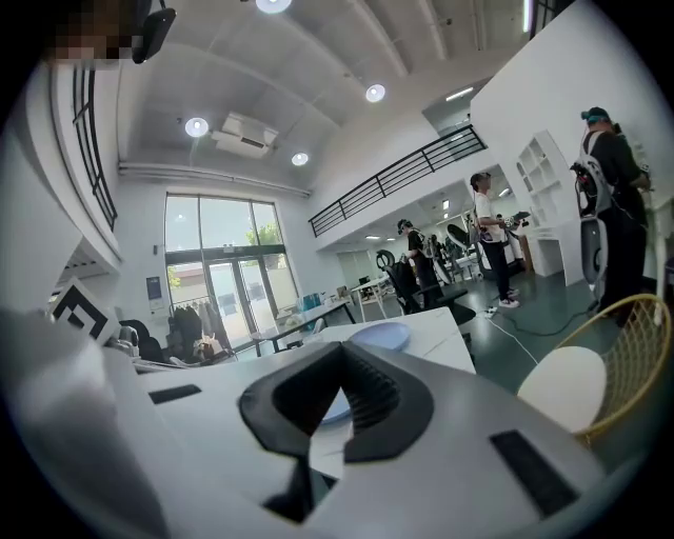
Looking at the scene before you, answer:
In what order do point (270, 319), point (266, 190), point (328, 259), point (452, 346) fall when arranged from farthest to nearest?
point (328, 259), point (266, 190), point (270, 319), point (452, 346)

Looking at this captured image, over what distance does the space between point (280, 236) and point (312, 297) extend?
2654 millimetres

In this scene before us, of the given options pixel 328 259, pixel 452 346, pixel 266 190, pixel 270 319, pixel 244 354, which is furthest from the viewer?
pixel 328 259

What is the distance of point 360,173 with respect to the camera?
468.7cm

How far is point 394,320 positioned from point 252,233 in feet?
16.463

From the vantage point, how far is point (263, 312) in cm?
410.5

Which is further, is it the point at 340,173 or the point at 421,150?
the point at 340,173

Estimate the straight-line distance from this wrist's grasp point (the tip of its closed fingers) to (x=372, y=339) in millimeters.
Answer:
565

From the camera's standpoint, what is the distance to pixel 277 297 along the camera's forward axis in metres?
4.560

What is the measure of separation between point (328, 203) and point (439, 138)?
13.392 ft

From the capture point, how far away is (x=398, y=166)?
401.9 cm

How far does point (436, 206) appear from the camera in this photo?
471.7 centimetres

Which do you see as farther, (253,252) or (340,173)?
(340,173)

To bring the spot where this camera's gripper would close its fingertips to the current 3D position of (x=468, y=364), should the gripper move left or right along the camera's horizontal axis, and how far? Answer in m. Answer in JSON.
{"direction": "right", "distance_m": 0.294}

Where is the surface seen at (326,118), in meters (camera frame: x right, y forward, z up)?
(-0.508, 3.971, 4.697)

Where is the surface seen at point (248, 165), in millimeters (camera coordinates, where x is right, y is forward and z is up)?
(-3105, 4256, 3289)

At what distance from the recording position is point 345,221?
16.694 feet

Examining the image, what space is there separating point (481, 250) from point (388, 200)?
8.747 feet

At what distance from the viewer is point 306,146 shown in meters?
4.880

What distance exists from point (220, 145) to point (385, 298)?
584.6 cm

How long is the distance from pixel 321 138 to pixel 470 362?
6.611m

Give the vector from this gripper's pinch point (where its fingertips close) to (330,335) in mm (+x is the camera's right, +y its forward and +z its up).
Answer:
(-60, 689, -310)

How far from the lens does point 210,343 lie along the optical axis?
264.0 centimetres

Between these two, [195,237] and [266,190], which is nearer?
[195,237]

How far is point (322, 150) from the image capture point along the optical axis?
17.395 ft

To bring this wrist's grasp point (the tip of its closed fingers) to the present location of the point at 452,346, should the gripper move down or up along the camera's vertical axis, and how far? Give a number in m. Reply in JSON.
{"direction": "down", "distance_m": 0.174}

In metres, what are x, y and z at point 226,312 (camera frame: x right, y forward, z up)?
(-2.895, 3.388, -1.148)
